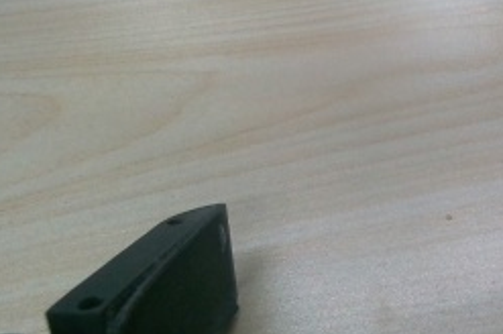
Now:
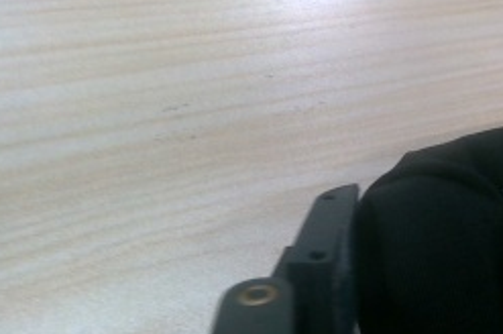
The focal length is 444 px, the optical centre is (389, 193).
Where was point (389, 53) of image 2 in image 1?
out of view
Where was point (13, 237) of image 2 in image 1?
[333, 9]
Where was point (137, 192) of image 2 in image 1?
out of view
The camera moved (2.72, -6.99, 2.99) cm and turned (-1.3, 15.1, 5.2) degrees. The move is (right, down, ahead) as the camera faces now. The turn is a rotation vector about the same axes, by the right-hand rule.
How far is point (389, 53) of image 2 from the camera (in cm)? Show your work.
In image 1: out of view, so can't triangulate
Estimated depth ≈ 15.0 cm
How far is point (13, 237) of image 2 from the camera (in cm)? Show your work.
In image 1: (333, 9)
Lens distortion: small
Without the rotation = (333, 9) rotated by (1.3, -15.1, -5.2) degrees = (187, -6)
Parallax in y = -6 - 237 = -243 px
Pixels from centre = -6 - 193 = -199 px
Depth = (focal length × move down - pixels from centre × move ahead) / parallax = (444 × (-6.99) - (-199) × 2.99) / (-243) = (-3103.56 - (-595.01)) / (-243) = -2508.55 / (-243) = 10.3 cm
